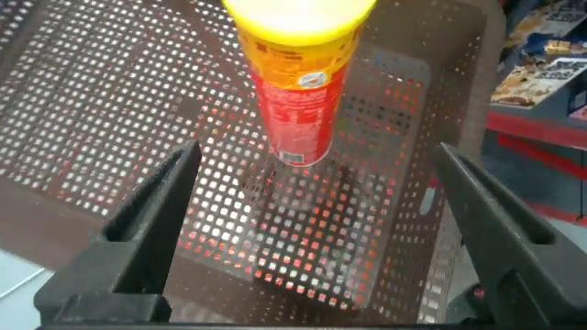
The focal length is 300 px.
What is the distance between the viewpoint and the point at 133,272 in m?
0.077

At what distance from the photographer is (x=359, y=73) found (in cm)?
35.5

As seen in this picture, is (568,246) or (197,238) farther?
(197,238)

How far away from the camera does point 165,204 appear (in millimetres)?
97

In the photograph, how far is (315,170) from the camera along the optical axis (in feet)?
1.068

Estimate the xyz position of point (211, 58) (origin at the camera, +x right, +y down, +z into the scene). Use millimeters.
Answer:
(-96, -130, 364)

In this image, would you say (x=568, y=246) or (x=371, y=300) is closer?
(x=568, y=246)

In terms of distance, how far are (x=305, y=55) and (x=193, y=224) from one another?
9.17 inches

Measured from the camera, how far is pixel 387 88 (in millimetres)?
350

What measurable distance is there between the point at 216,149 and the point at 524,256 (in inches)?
11.84

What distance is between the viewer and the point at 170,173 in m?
0.108

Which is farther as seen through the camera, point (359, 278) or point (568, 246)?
point (359, 278)

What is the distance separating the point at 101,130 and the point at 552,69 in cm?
69.5

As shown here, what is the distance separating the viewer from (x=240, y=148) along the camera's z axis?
34.0 cm

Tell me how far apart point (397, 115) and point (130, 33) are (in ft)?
1.105

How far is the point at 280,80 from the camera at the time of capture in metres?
0.168

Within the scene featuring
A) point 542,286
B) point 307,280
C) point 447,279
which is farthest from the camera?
point 307,280

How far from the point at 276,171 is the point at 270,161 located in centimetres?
1.3

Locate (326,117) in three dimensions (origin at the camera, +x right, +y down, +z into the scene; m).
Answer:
(0.026, -0.036, 0.222)

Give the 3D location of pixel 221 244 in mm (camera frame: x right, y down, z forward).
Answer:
(-72, 80, 312)

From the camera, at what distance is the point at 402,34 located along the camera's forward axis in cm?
34.0

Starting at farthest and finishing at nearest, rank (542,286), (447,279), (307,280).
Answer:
(307,280)
(447,279)
(542,286)

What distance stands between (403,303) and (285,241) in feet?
0.403
